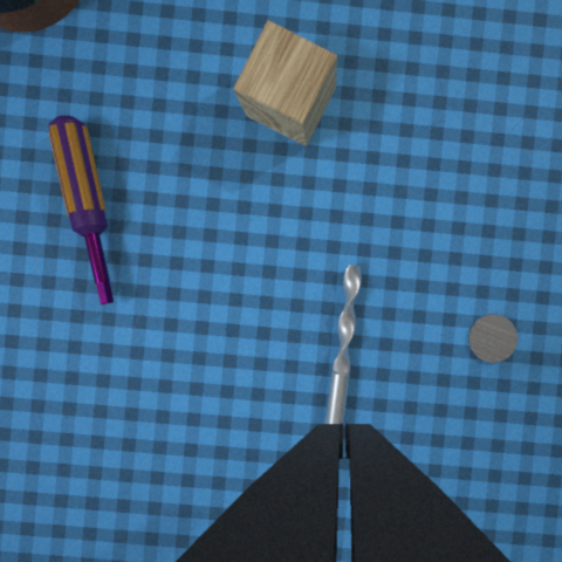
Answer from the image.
[request] If I'm the end effector, what's the offset to the drill bit at pixel (x=343, y=354) from my fingertips? Reply in plain English.
[reply] Should be 0 millimeters left, 16 millimeters up and 55 millimeters forward.
[request] How far should the hand move laterally to line up with the surface at (x=522, y=251)? Reply in plain English.
[reply] 86 millimeters right.
[request] Distance, please: fingertips to the coin at pixel (x=493, y=337). Reply in plain English.
[reply] Around 98 millimeters, I'd say.
[request] Am I to the right of the block at pixel (x=287, y=82), meaning I should slide left?
[reply] Yes.
[request] How far in the gripper's pointing direction does the block at pixel (x=287, y=82) lie beyond the fingertips? Reply in plain English.
[reply] Approx. 28 millimeters.
